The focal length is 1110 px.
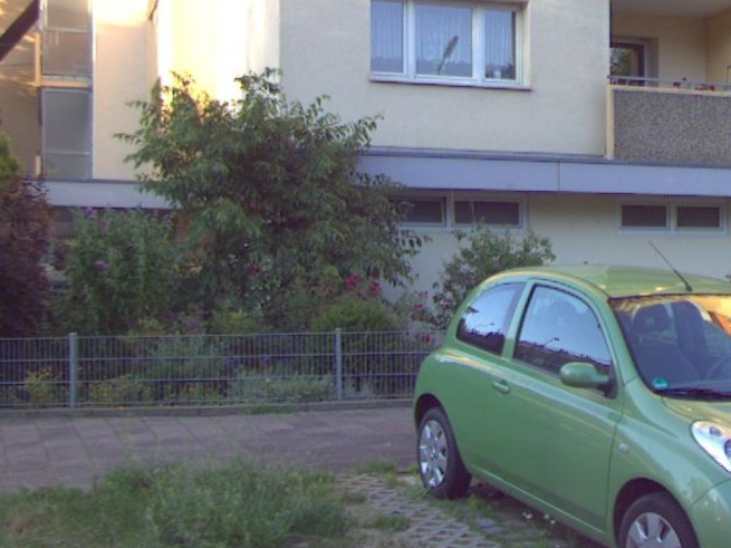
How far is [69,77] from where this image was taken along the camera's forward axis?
26.1 meters

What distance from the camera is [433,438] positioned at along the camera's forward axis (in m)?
7.34

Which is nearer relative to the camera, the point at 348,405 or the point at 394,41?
the point at 348,405

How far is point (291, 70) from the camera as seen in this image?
15183mm

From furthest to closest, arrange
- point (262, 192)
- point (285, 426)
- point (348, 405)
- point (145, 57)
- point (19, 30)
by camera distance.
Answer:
point (19, 30) → point (145, 57) → point (262, 192) → point (348, 405) → point (285, 426)

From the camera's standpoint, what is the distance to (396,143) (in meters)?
15.6

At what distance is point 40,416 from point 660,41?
492 inches

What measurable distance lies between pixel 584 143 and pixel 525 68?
1401mm

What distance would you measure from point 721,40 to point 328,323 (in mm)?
10273

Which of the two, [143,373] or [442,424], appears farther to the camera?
[143,373]

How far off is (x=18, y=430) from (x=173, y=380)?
6.54 feet

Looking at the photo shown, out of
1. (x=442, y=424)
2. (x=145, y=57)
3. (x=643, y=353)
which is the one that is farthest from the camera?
(x=145, y=57)

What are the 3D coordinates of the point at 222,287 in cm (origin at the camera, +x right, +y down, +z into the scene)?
(-155, 14, 1226)

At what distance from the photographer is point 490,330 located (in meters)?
7.05

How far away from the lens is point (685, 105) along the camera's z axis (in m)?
16.4

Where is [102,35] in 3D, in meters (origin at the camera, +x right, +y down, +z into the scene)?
(-5.87, -5.15, 25.22)

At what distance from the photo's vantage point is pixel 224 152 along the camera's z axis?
518 inches

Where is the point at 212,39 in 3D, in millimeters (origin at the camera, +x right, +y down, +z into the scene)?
(-2766, -4109, 20414)

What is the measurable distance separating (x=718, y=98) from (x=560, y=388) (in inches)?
475

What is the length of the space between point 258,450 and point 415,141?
8321 millimetres

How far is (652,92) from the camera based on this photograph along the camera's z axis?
642 inches

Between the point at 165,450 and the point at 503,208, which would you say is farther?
the point at 503,208

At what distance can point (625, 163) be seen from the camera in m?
15.8
